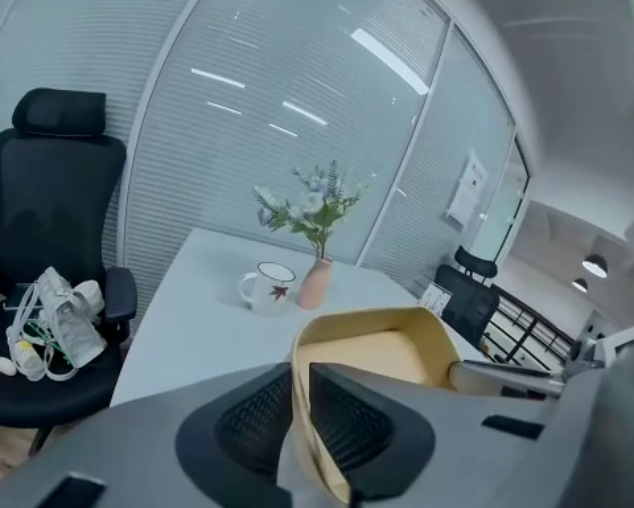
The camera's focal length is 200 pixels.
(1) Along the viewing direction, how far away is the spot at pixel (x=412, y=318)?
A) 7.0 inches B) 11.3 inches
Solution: A)
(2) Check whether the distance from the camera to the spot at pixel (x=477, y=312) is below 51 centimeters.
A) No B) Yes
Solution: A)
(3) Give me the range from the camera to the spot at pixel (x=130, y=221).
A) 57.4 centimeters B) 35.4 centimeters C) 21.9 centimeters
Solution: A)
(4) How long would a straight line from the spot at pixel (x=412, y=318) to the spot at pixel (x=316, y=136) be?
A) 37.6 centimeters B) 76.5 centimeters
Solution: B)
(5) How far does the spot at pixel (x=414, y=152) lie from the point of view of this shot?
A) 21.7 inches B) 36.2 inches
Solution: B)
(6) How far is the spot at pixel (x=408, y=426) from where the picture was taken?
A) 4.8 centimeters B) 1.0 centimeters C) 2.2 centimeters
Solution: A)
